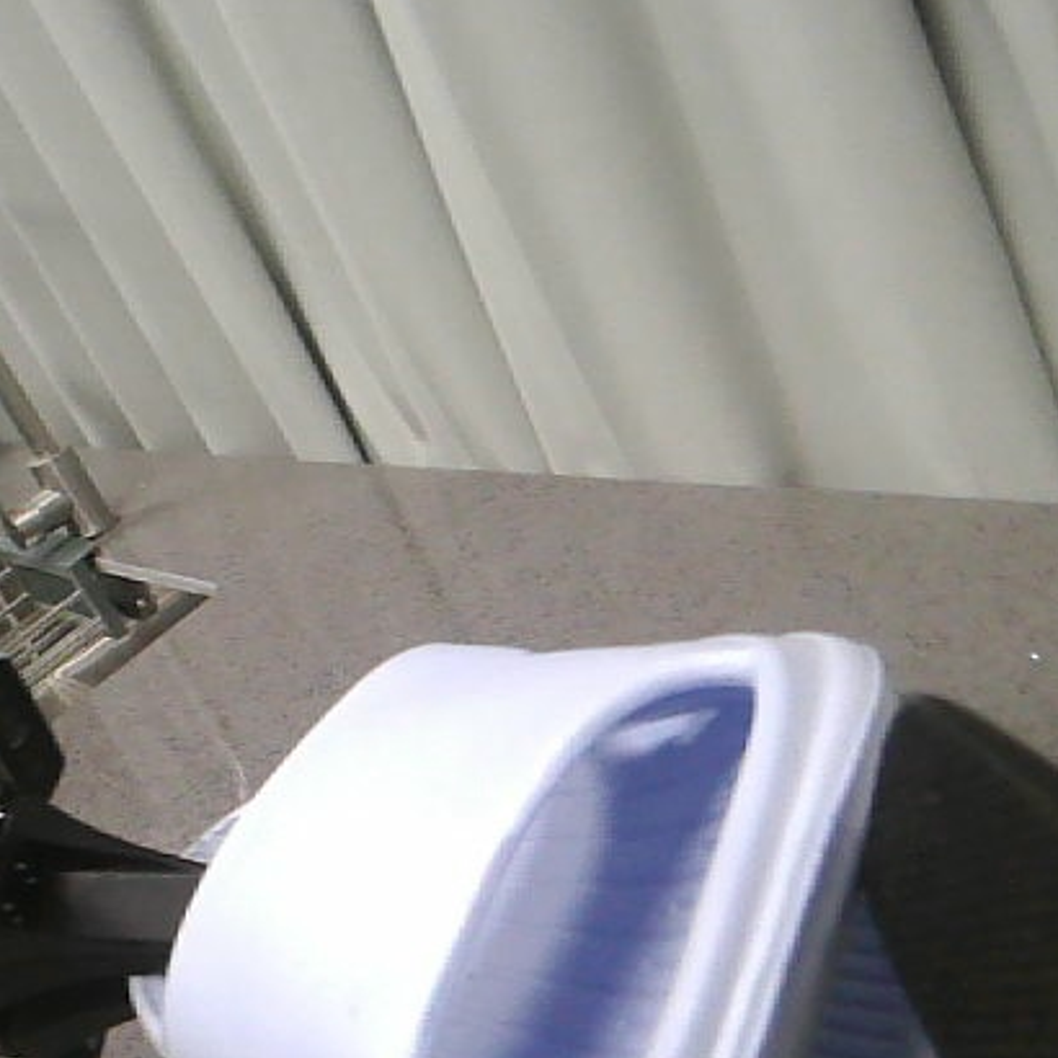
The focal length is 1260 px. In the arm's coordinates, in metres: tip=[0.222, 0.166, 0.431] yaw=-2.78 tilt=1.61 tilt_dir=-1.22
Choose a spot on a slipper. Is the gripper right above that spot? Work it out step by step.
Slipper: pixel (359, 950)
Where the gripper would land: (515, 985)
Error right in the picture ≈ -0.017 m
Error up in the picture ≈ 0.012 m
Picture right, in the arm's axes = (cos(yaw), sin(yaw)) = (cos(-2.78), sin(-2.78)) = (-0.935, -0.354)
Picture up, in the arm's axes = (-sin(yaw), cos(yaw)) = (0.354, -0.935)
Move = error right * picture right + error up * picture up = -0.017 * (-0.935, -0.354) + 0.012 * (0.354, -0.935) = (0.020, -0.005) m
Target = tip + move = (0.222, 0.166) + (0.020, -0.005) = (0.242, 0.161) m
Length of the move = sqrt(0.020^2 + (-0.005)^2) = 0.021 m
Lined up (within 0.02 m)? 0.021 >= 0.02, so no
